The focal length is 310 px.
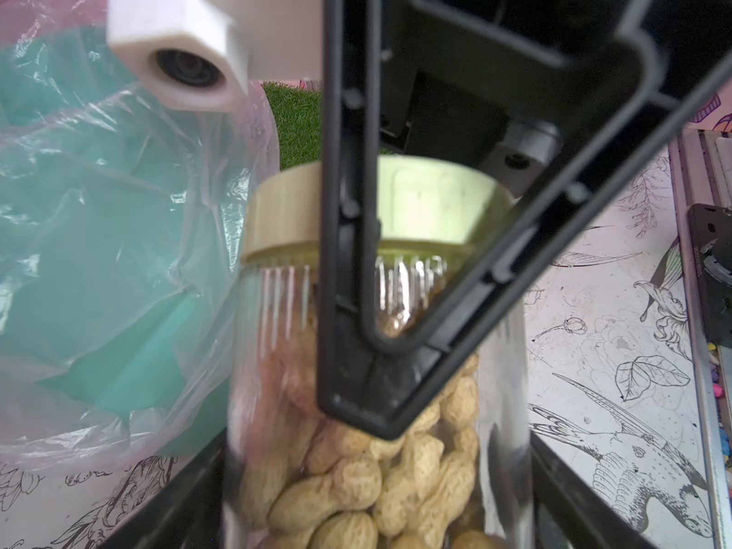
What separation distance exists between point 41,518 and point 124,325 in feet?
0.96

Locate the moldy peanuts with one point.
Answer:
[348,484]

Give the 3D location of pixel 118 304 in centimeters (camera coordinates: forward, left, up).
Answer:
(13.4, 10.3, -1.2)

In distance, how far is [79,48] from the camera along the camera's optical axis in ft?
0.79

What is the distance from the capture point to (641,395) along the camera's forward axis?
272mm

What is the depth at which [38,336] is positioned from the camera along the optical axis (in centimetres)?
10.8

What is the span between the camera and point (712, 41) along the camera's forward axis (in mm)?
41

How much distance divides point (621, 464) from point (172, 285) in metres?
0.35

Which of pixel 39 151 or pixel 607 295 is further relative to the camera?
pixel 607 295

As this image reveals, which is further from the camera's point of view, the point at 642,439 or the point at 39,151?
the point at 642,439

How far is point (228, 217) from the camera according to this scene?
17.1 cm

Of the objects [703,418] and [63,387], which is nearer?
[63,387]

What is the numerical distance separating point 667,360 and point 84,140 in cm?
45.0

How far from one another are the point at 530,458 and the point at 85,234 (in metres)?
0.16

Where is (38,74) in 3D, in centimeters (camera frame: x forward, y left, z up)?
(23.7, 24.4, 14.0)

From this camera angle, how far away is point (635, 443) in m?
0.25

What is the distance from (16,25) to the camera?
0.22 metres

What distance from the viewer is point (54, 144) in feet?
0.37
